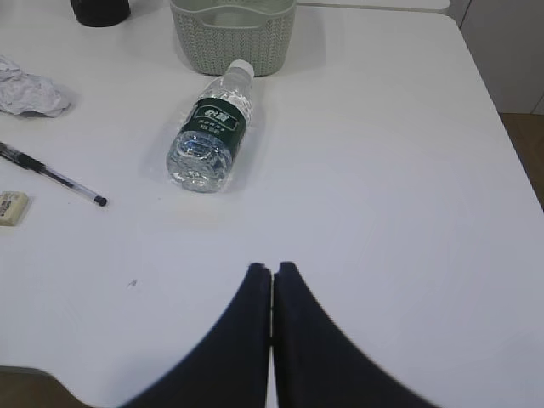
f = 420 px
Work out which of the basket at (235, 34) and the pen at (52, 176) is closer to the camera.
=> pen
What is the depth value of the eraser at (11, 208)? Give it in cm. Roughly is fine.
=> 39
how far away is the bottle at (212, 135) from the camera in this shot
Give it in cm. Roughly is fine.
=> 40
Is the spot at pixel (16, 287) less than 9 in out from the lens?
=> no
